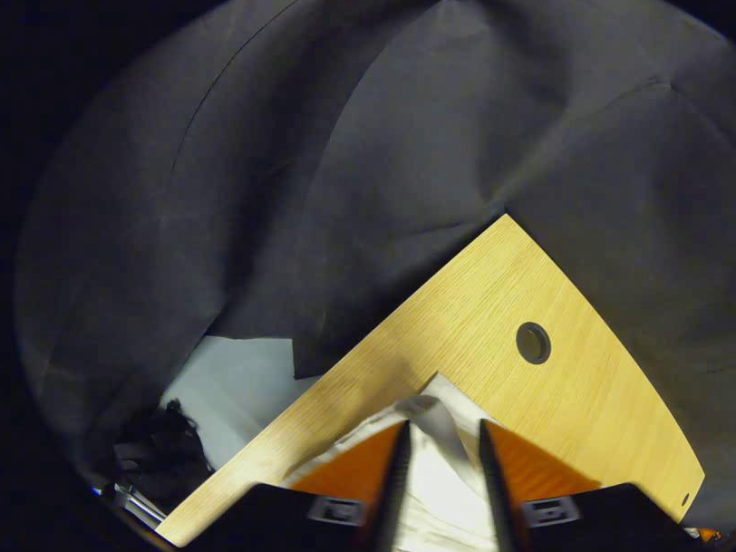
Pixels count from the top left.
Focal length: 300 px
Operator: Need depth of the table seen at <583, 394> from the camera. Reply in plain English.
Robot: Close to 25.4 centimeters.
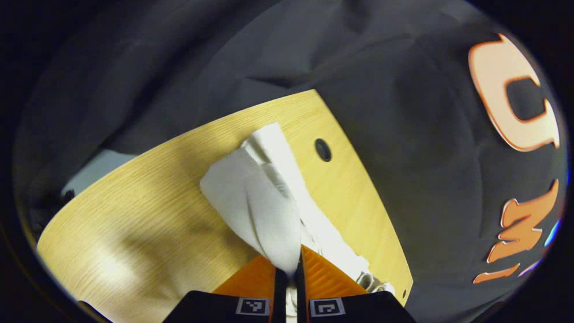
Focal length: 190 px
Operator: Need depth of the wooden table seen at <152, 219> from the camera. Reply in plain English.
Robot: Close to 13.4 centimeters.
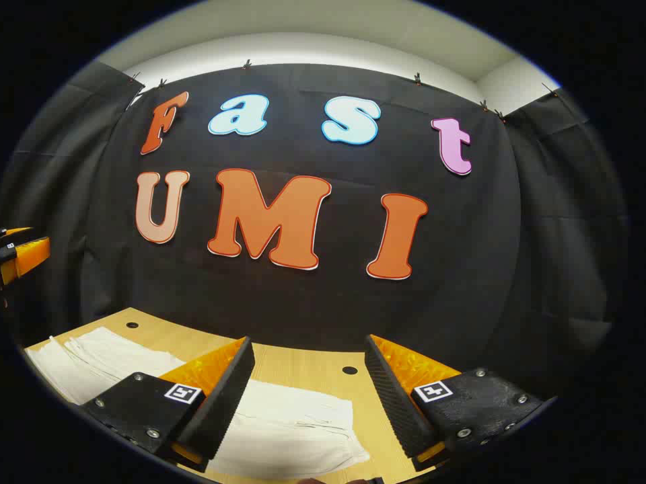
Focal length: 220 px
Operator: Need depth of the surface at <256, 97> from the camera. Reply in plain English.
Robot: Close to 63.6 centimeters.
